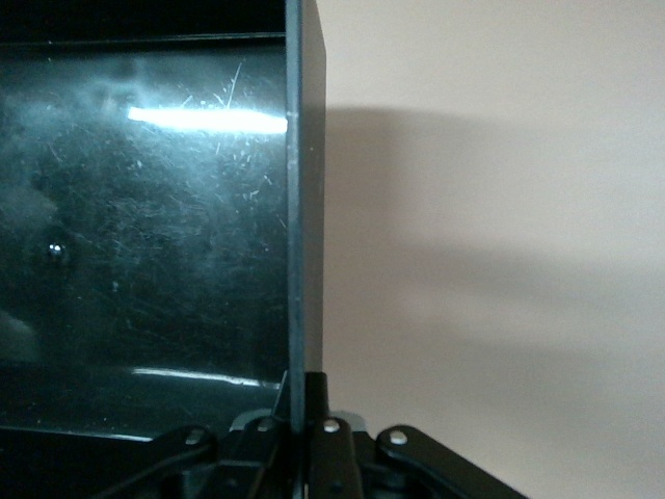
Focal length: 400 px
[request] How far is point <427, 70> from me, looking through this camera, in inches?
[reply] 10.9 inches
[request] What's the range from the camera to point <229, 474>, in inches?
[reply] 3.6 inches
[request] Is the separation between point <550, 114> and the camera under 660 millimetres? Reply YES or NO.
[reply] YES
